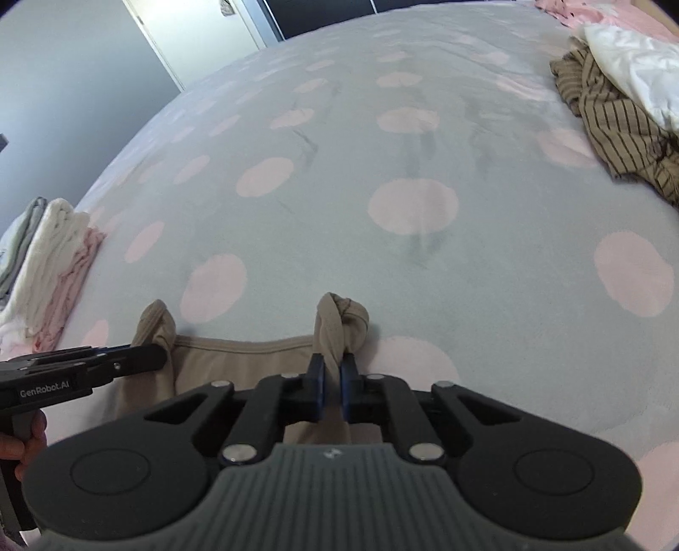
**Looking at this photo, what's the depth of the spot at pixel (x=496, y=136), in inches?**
about 10.2 inches

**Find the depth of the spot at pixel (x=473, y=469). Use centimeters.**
about 4.7 centimeters

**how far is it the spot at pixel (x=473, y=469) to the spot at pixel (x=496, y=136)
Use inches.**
about 12.1 inches

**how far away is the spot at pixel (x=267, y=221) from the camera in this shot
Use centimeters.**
about 29.2 centimeters

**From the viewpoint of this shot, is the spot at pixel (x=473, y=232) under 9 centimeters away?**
no

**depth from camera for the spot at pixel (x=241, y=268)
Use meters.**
about 0.265 meters

